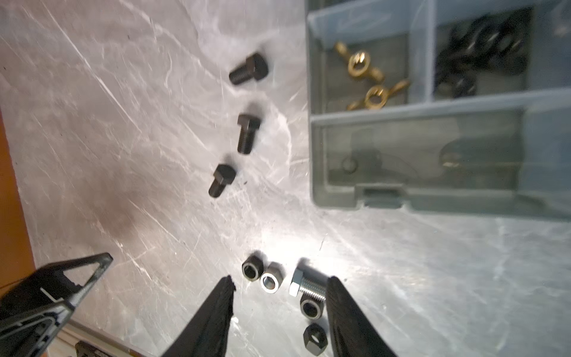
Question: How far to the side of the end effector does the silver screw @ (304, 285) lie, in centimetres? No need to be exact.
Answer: Right 3 centimetres

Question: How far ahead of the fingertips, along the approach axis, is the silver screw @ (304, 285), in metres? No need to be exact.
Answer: 0.08 metres

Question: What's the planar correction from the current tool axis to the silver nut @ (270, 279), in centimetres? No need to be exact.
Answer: Left 1 centimetre, then down 13 centimetres

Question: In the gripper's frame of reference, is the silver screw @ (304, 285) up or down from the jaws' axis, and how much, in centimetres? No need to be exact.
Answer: Down 11 centimetres

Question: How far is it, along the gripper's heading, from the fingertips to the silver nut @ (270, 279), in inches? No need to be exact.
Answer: 4 inches

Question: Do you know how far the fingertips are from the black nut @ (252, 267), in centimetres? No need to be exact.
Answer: 16 centimetres

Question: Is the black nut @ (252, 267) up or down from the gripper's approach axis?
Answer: Down

